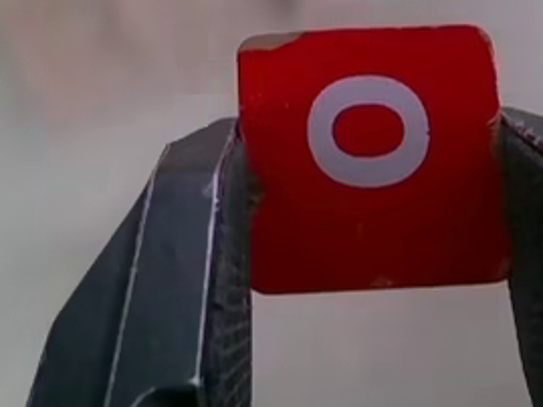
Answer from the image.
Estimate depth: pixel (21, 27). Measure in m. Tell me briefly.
Looks like 0.133 metres.
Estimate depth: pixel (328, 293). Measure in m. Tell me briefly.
Looks like 0.095 metres.
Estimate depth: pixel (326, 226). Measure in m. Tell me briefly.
Looks like 0.094 metres.
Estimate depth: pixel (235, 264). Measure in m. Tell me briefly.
Looks like 0.081 metres.
